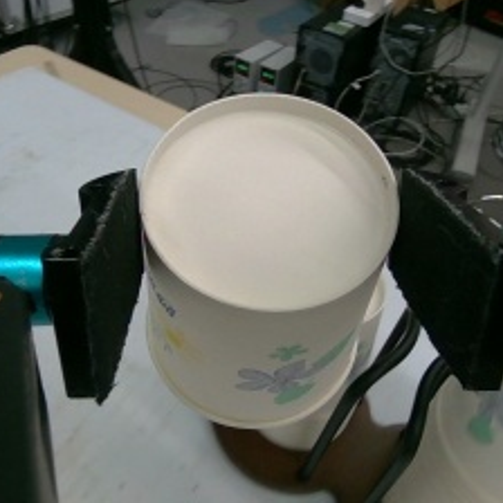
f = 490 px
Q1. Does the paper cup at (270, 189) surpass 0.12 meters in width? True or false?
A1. false

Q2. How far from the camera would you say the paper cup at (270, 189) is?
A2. 10.6 centimeters

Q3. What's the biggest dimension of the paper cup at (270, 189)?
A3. 8.7 centimeters

